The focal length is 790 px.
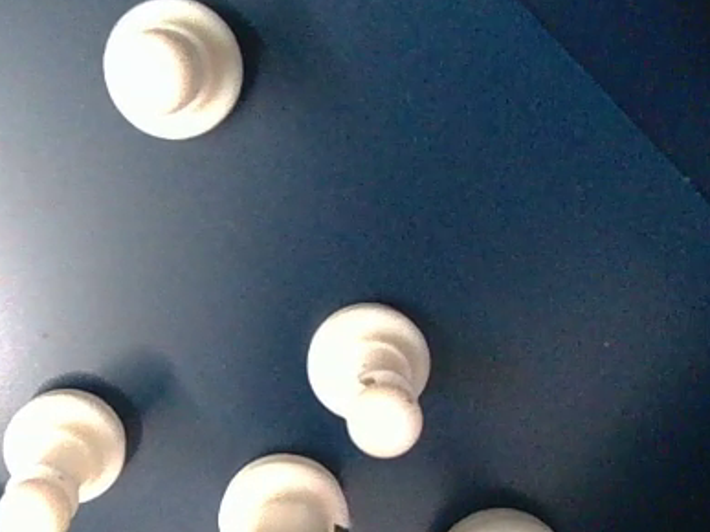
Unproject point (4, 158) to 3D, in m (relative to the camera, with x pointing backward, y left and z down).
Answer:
(-0.096, 0.044, -0.013)

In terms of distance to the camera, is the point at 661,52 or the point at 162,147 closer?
the point at 661,52

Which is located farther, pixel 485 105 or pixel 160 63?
pixel 485 105

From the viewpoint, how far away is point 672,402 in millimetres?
112

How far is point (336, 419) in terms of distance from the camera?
0.355 feet

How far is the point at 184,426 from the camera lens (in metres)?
0.11

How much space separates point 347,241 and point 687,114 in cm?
4.1

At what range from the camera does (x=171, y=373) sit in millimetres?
105

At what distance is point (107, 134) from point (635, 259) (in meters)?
0.07

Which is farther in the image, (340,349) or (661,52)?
(340,349)

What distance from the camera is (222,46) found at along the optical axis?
0.09m

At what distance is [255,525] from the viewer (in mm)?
99

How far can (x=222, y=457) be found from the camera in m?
0.11

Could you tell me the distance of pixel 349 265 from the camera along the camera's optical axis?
10.3cm

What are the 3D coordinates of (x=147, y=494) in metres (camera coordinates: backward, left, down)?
(-0.108, 0.030, 0.032)

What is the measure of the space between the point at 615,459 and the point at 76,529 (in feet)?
0.26

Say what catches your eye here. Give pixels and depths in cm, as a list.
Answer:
- blue tray (688, 323): 11.0 cm

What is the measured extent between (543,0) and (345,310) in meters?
0.04
